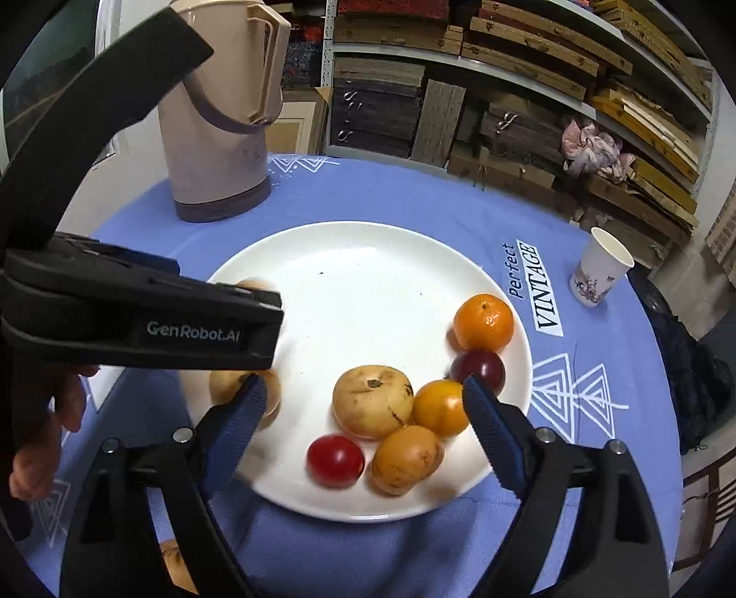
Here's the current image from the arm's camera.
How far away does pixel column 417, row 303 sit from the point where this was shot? 0.251 m.
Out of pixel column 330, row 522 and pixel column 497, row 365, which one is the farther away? Pixel column 497, row 365.
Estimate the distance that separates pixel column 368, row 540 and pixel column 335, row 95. 1.410 m.
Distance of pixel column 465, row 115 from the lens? 1.231 m.
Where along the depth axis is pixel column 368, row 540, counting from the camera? 0.123 m.
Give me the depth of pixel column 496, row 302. 0.195 m.
